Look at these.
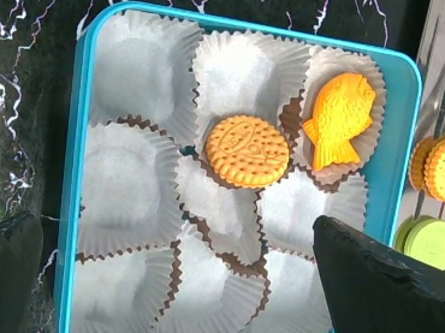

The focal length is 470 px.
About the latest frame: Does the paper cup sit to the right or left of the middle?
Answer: left
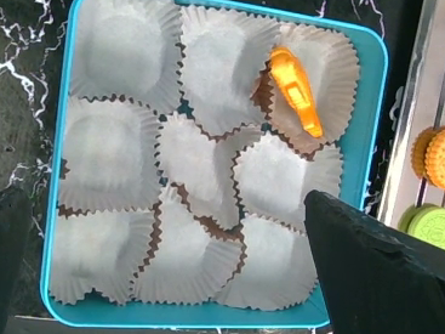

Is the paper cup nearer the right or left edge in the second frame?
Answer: left
